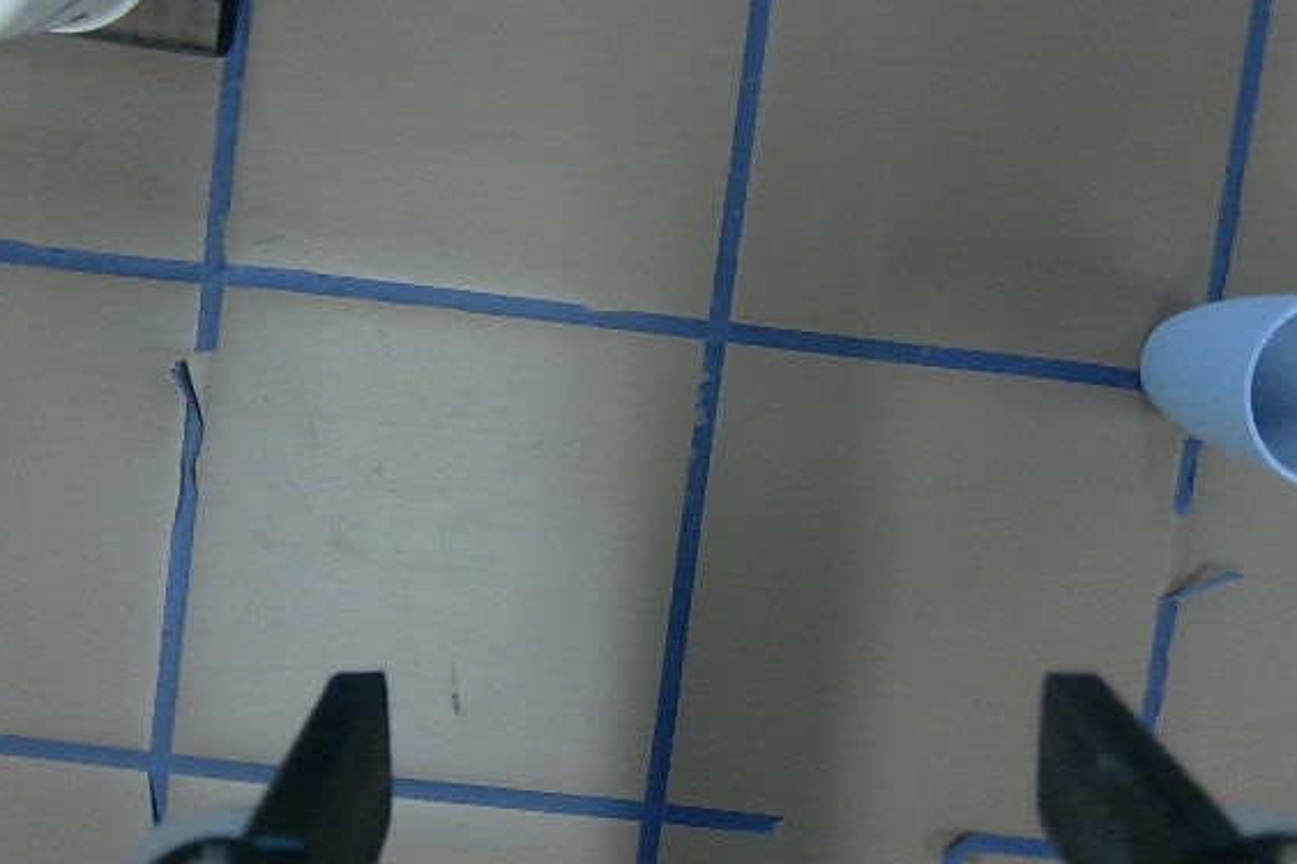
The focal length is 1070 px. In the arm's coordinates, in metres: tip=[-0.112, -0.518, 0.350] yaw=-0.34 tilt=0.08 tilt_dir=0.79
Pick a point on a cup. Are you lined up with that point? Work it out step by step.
Cup: pixel (1279, 415)
Going straight down, the gripper lands at: (625, 409)
Gap right in the image ≈ 0.293 m
Gap up in the image ≈ -0.001 m
Image right, in the arm's axes = (cos(yaw), sin(yaw)) = (cos(-0.34), sin(-0.34)) = (0.943, -0.333)
Image up, in the arm's axes = (-sin(yaw), cos(yaw)) = (0.333, 0.943)
Move = gap right × image right + gap up × image up = 0.293 × (0.943, -0.333) + (-0.001) × (0.333, 0.943) = (0.276, -0.099) m
Goal = tip + move = (-0.112, -0.518) + (0.276, -0.099) = (0.164, -0.617) m
Length of the move = √(0.276² + (-0.099)²) = 0.293 m
Lined up (within 0.02 m)? 0.293 ≥ 0.02, so no
